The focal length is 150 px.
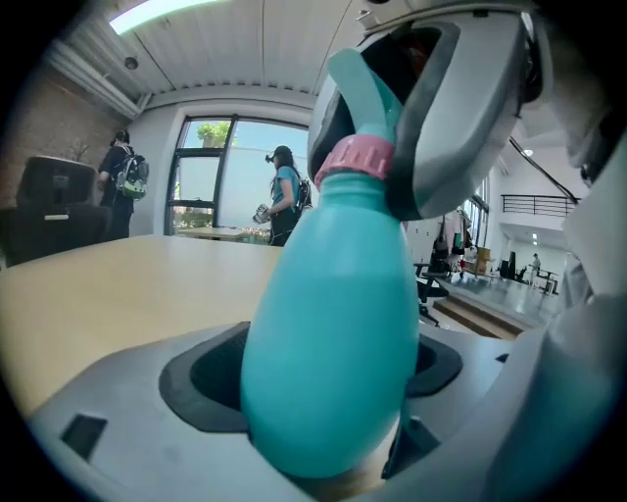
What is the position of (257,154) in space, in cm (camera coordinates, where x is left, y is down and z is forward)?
(85.9, -141.8, 188.9)

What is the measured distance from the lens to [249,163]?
1888mm

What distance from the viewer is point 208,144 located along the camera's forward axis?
5.399 ft

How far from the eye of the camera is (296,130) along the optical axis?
1940 millimetres

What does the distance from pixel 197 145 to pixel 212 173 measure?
21.48 inches

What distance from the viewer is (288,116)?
1.69 metres

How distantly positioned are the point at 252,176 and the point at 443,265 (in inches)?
154.93

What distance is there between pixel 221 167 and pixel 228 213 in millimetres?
692

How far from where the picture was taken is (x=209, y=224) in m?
1.93

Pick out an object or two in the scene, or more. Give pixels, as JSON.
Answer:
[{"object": "windows", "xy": [206, 167]}, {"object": "teal spray bottle", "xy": [334, 324]}, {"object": "pink collar", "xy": [355, 156]}]

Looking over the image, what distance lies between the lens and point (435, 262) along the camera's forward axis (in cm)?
249.5

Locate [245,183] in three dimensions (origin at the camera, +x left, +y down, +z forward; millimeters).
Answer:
(1017, -966, 1936)

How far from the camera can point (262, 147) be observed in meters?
1.88

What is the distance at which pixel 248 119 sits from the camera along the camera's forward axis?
1.69 m

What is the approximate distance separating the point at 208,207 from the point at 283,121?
172.8 cm
